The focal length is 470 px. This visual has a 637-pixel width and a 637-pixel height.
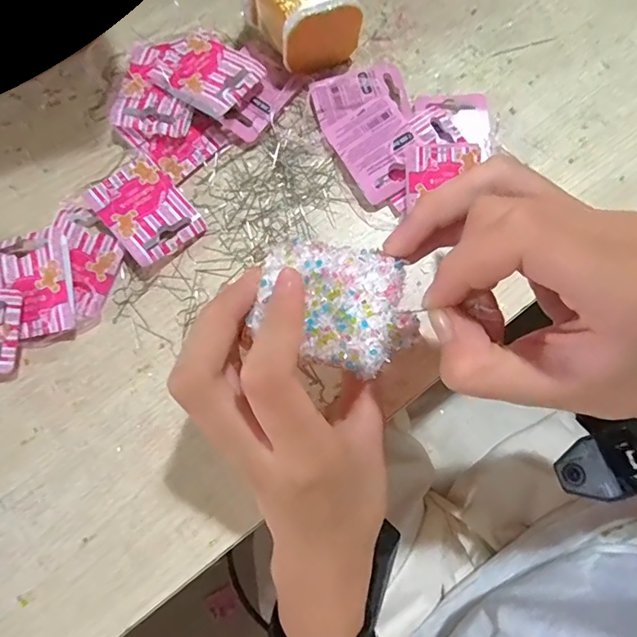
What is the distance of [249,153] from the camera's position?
29.4 centimetres

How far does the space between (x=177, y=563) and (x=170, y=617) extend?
0.796 meters

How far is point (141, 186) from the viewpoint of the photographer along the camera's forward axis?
0.277 meters

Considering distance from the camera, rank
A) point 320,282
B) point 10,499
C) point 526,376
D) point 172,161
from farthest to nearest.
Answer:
point 172,161 → point 10,499 → point 320,282 → point 526,376

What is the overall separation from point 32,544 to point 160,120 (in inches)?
9.52

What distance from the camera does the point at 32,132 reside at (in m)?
0.290

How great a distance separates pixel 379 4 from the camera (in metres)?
0.323

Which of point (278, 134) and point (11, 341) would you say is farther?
point (278, 134)

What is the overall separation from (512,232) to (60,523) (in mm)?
253

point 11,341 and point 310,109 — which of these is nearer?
point 11,341

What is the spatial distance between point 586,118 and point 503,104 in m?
0.054

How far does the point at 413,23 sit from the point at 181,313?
0.812 ft

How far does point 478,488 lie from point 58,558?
0.285 meters

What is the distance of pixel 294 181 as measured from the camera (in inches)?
11.43

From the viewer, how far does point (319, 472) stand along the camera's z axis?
176mm

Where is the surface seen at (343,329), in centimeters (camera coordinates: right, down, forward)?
(0.9, 0.4, 17.9)

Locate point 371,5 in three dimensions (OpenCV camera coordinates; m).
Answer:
(0.036, -0.214, 0.324)

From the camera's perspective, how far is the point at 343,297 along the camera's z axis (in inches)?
7.14

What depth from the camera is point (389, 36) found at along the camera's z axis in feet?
1.042

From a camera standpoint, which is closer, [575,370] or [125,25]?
[575,370]

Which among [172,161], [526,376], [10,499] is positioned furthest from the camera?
[172,161]

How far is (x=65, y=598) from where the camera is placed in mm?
238

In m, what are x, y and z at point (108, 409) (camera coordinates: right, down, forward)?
(-0.113, 0.049, 0.255)
